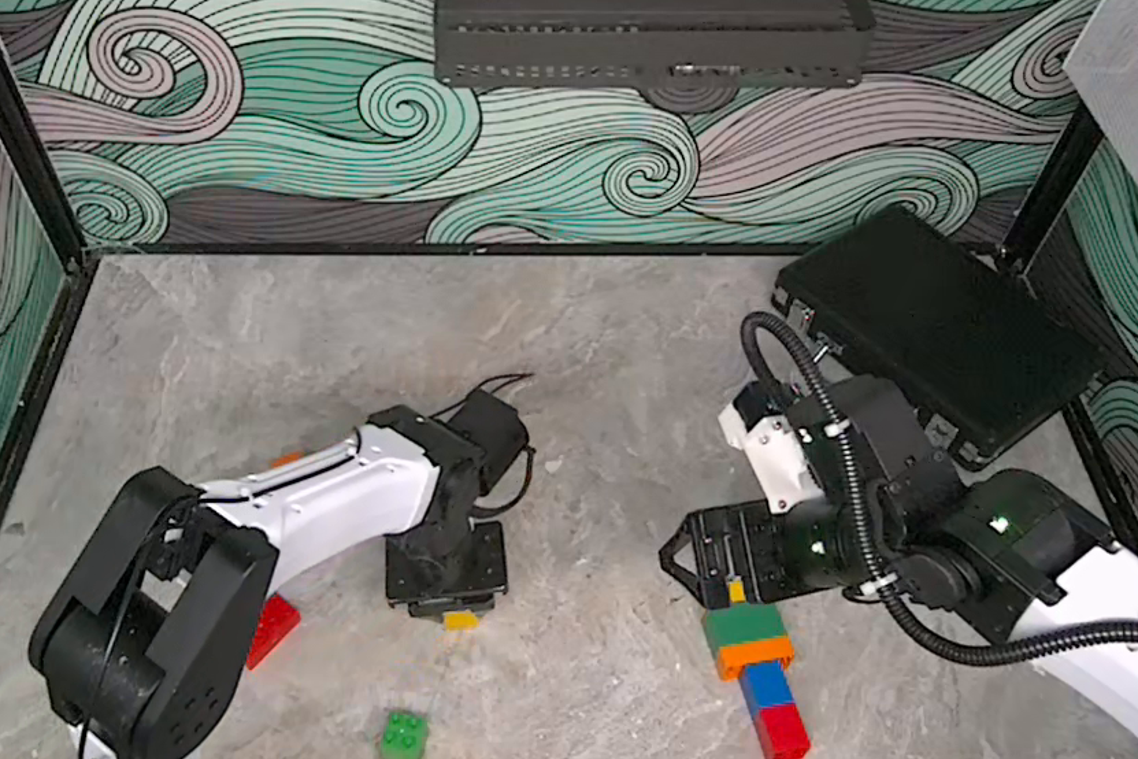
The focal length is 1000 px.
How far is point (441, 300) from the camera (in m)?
1.198
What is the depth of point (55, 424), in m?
1.077
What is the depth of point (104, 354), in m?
1.140
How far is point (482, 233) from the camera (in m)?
1.264
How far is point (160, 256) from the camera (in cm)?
124.9
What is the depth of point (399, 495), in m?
0.636
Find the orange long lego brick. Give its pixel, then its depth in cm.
(730, 661), 88.2 cm
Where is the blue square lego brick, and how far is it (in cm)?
(764, 682), 87.3 cm
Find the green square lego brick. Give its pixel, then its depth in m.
(404, 733), 0.824 m
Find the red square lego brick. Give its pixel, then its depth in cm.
(784, 740), 83.3 cm
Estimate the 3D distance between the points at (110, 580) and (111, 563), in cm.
0.8
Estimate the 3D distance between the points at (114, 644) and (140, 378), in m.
0.658
